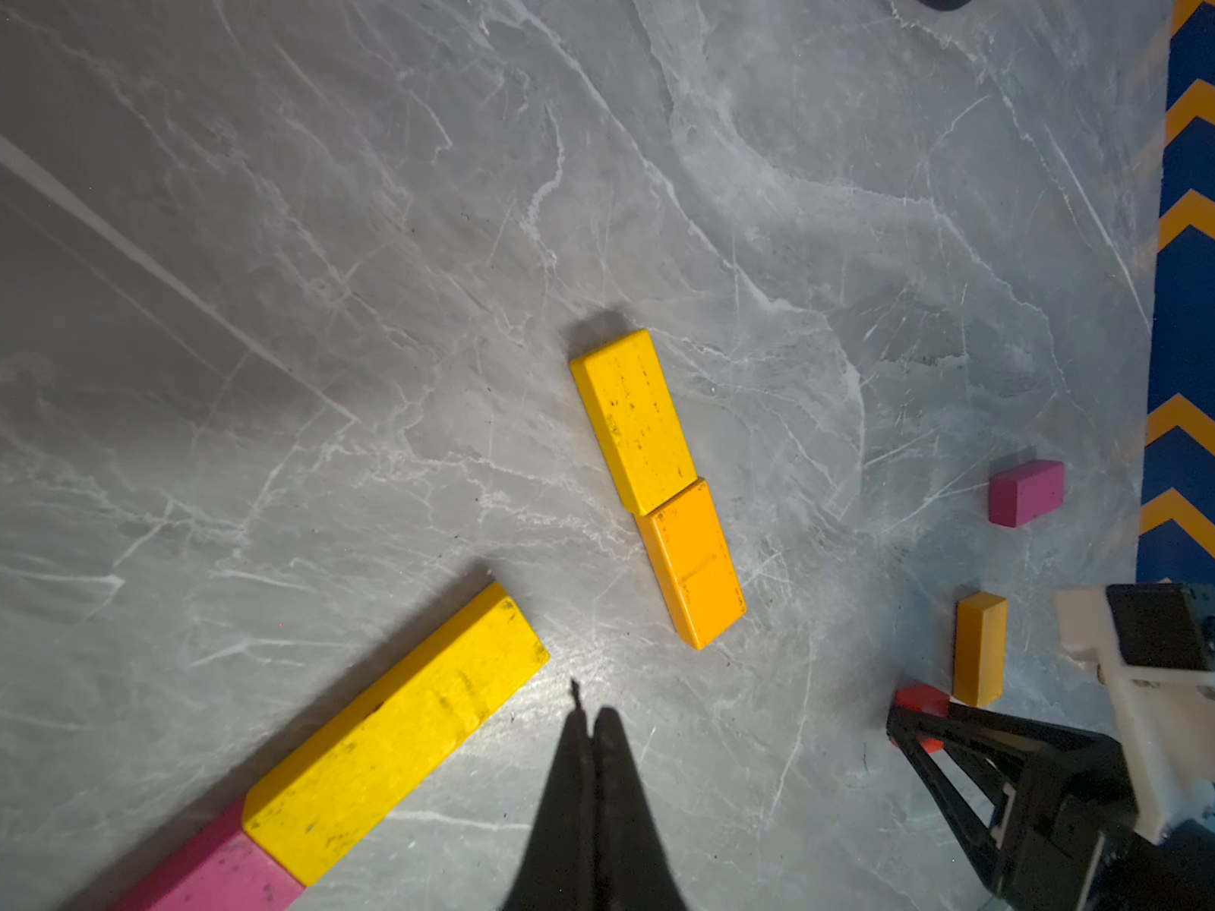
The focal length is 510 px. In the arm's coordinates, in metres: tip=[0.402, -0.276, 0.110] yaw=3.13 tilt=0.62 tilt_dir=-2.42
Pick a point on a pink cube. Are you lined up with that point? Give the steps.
Pink cube: at (1024, 495)
Going straight down, the gripper lands at: (475, 593)
Gap right in the image ≈ 0.348 m
Gap up in the image ≈ 0.007 m
Image right, in the arm's axes = (cos(yaw), sin(yaw)) = (cos(3.13), sin(3.13)) = (-1.000, 0.012)
Image up, in the arm's axes = (-sin(yaw), cos(yaw)) = (-0.012, -1.000)
Move = gap right × image right + gap up × image up = 0.348 × (-1.000, 0.012) + 0.007 × (-0.012, -1.000) = (-0.348, -0.003) m
Goal = tip + move = (0.402, -0.276) + (-0.348, -0.003) = (0.054, -0.279) m
Length of the move = √((-0.348)² + (-0.003)²) = 0.348 m
Lined up (within 0.02 m)? 0.348 ≥ 0.02, so no
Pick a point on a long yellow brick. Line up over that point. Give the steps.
Long yellow brick: at (979, 672)
Going straight down, the gripper lands at: (475, 593)
Gap right in the image ≈ 0.314 m
Gap up in the image ≈ -0.095 m
Image right, in the arm's axes = (cos(yaw), sin(yaw)) = (cos(3.13), sin(3.13)) = (-1.000, 0.012)
Image up, in the arm's axes = (-sin(yaw), cos(yaw)) = (-0.012, -1.000)
Move = gap right × image right + gap up × image up = 0.314 × (-1.000, 0.012) + (-0.095) × (-0.012, -1.000) = (-0.313, 0.099) m
Goal = tip + move = (0.402, -0.276) + (-0.313, 0.099) = (0.089, -0.177) m
Length of the move = √((-0.313)² + 0.099²) = 0.328 m
Lined up to begin with (within 0.02 m)? 0.328 ≥ 0.02, so no
